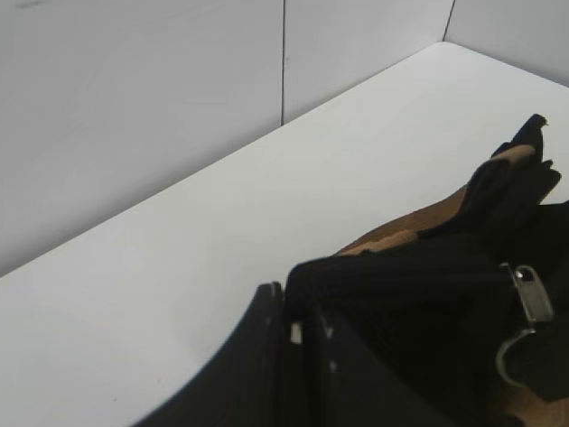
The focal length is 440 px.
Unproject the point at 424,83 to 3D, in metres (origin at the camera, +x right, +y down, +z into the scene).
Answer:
(0.205, -0.191, 0.649)

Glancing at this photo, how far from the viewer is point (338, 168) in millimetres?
524

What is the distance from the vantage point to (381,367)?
0.080 meters

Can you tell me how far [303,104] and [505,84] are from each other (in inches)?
12.17

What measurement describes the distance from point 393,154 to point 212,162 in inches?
8.73

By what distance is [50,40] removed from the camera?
0.339 meters

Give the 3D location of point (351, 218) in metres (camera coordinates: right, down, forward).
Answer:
(0.072, 0.005, 0.473)

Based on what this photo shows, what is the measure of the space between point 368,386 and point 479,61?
734mm

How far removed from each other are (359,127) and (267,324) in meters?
0.509

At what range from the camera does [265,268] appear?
429 mm

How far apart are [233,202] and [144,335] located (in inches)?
6.51

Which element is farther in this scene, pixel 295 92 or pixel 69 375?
pixel 295 92

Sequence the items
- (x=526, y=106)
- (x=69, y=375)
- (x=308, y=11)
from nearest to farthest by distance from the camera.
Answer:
1. (x=69, y=375)
2. (x=308, y=11)
3. (x=526, y=106)

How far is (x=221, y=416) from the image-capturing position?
2.52 inches

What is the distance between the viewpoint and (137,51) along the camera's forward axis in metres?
0.390

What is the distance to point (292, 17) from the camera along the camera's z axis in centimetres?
48.6

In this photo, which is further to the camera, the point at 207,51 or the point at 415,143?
the point at 415,143

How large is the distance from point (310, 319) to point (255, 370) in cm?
2.4

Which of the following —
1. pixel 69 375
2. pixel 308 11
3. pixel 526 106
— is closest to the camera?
pixel 69 375

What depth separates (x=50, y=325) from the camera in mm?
384

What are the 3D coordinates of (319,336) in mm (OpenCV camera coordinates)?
(7, 25, 91)

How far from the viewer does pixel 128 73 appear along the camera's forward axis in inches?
15.68

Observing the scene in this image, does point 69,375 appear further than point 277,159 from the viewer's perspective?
No
